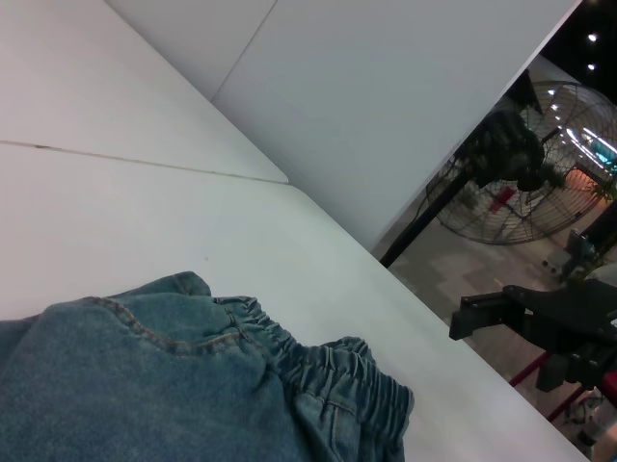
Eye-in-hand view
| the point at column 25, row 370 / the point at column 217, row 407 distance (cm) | 10.2 |
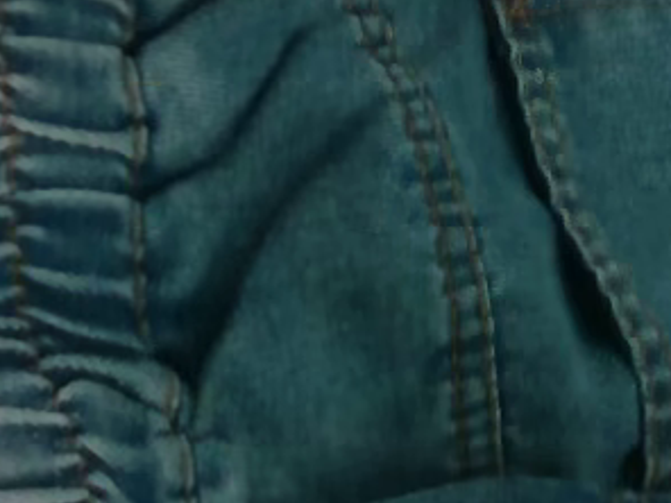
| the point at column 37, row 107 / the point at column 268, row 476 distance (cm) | 6.8 |
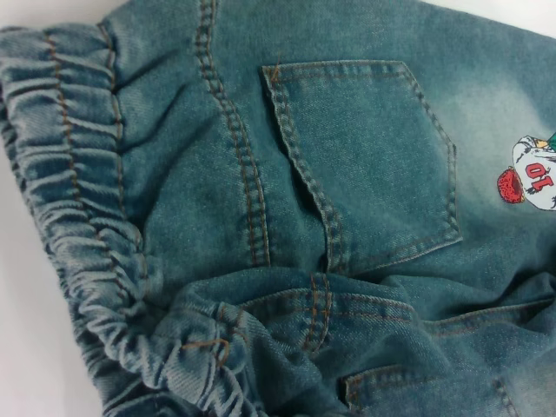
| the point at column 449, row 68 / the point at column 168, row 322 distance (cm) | 25.9 |
